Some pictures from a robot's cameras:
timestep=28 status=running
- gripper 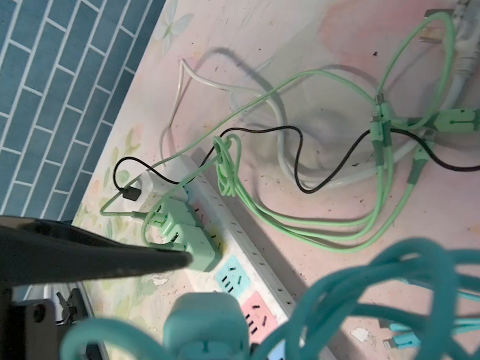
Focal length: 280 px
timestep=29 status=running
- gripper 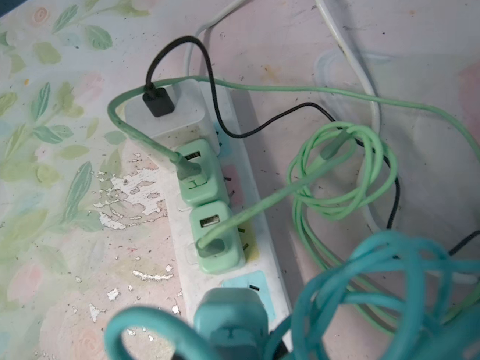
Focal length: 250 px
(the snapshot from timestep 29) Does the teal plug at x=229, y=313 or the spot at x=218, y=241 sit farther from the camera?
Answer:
the spot at x=218, y=241
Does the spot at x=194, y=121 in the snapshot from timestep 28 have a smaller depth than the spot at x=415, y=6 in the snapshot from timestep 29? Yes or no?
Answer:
no
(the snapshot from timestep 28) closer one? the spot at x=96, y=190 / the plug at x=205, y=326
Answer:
the plug at x=205, y=326
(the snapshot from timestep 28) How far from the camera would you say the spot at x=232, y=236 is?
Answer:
29.3 cm
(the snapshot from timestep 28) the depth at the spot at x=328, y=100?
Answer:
30.3 cm
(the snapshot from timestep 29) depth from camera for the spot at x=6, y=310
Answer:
23.2 cm
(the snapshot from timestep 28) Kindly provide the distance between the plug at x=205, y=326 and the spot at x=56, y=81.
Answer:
63.4 cm
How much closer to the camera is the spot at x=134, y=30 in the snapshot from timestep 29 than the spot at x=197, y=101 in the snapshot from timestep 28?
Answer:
12.2 cm
